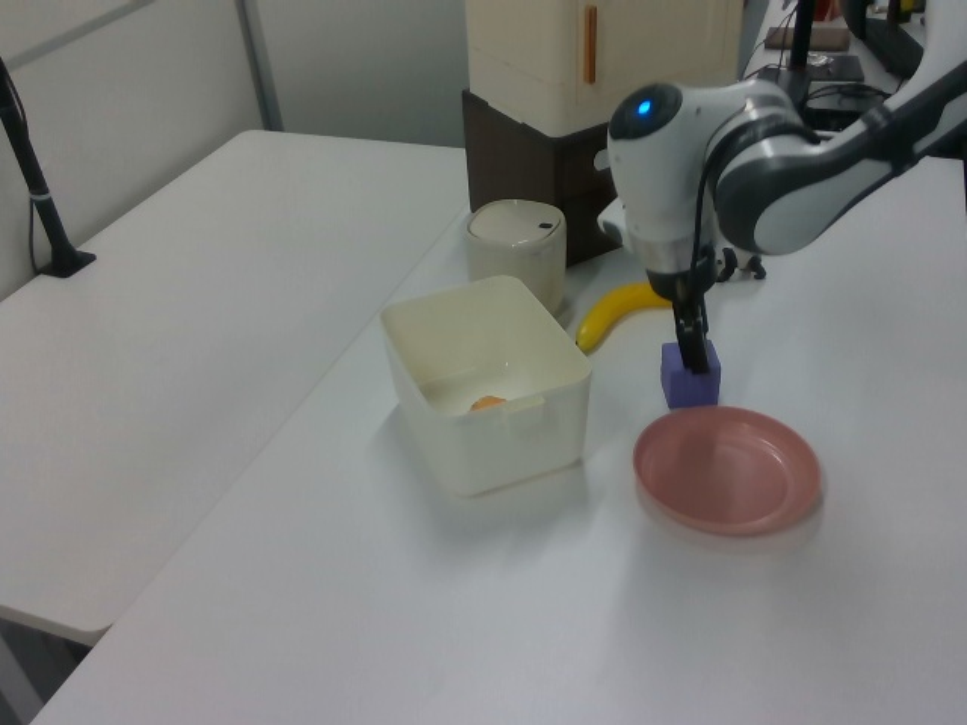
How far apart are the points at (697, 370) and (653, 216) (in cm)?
23.5
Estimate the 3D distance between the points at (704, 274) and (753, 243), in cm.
15.4
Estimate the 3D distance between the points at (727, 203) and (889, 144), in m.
0.14
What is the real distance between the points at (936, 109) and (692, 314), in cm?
32.7
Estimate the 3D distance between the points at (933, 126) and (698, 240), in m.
0.23
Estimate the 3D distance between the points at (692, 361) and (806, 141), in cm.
28.6
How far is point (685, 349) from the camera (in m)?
0.99
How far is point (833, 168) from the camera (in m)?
0.76
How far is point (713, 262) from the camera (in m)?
0.96
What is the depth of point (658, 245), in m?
0.91
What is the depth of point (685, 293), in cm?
96.9
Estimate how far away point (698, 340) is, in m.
0.98
